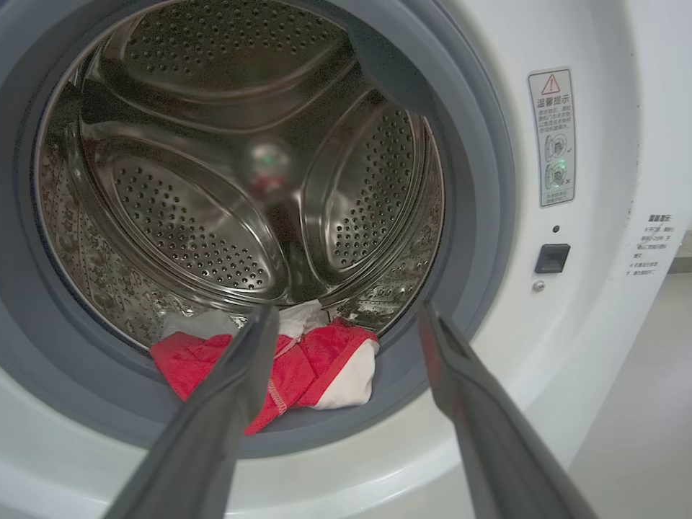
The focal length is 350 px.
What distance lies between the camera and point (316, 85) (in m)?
0.494

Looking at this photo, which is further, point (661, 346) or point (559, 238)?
point (661, 346)

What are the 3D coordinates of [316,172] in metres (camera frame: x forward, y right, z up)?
(0.543, -0.044, 0.131)

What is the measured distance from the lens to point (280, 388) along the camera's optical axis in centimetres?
29.7

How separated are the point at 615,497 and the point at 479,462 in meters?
0.732

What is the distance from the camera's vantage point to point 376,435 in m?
0.292

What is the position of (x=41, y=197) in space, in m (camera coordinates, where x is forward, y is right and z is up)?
(0.252, -0.216, 0.044)

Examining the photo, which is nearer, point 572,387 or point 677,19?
point 677,19

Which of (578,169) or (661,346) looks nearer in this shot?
(578,169)

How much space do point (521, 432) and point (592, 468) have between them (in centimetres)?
74.8

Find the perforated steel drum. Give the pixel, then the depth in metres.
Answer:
[223,179], 0.538 metres

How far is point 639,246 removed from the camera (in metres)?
0.229

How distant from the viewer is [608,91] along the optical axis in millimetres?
194

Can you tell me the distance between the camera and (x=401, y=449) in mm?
303

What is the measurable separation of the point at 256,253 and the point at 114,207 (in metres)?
0.218

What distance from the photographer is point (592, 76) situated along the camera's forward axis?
192 mm

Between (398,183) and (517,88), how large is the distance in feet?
1.287

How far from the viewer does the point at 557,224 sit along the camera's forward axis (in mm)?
233
